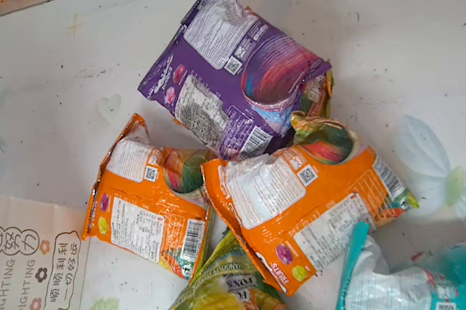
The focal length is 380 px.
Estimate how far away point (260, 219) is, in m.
0.297
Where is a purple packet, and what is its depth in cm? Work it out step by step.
Position in the image: (230, 75)
Edge pixels: (193, 133), (275, 27)
Span in the image = √((275 - 193)² + (133 - 27)²) = 134 px
True span ≈ 11.7 cm
Distance = focal length · true span / span in the image = 380 · 11.7 / 134 = 33.2 cm
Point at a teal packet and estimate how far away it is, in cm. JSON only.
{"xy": [454, 299], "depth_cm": 24.6}
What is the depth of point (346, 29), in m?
0.376
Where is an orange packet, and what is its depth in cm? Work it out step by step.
Position in the image: (293, 199)
Edge pixels: (238, 236), (367, 146)
Span in the image = √((367 - 238)² + (236 - 146)²) = 157 px
True span ≈ 12.3 cm
Distance = focal length · true span / span in the image = 380 · 12.3 / 157 = 29.8 cm
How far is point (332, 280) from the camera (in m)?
0.325
